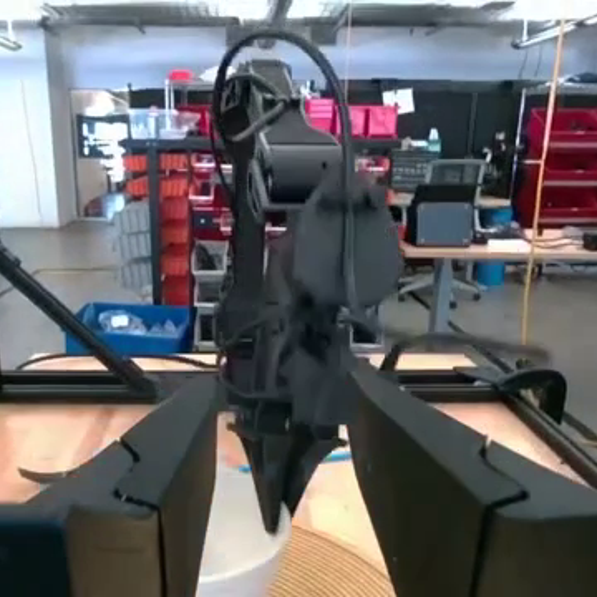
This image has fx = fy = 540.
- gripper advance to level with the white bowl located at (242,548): 21 centimetres
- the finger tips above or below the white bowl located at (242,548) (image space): above
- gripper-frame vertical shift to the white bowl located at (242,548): 26 centimetres down
